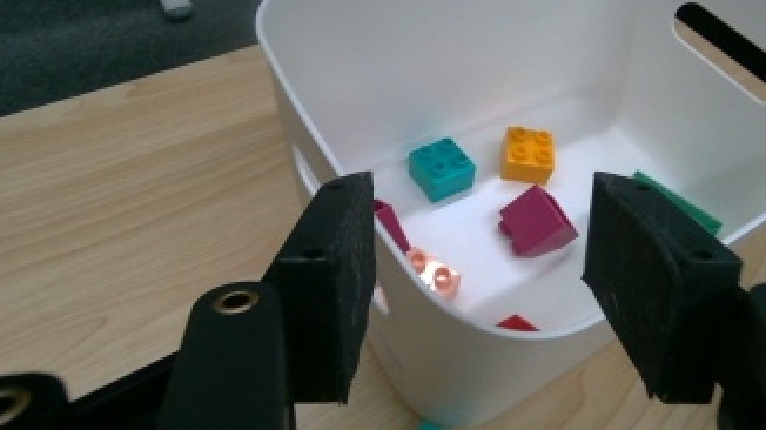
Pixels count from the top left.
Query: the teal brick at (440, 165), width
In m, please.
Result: 0.037
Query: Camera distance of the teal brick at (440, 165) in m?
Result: 0.318
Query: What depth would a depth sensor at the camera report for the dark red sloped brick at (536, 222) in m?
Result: 0.298
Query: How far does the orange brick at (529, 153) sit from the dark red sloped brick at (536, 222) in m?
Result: 0.056
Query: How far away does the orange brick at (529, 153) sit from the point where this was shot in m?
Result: 0.335
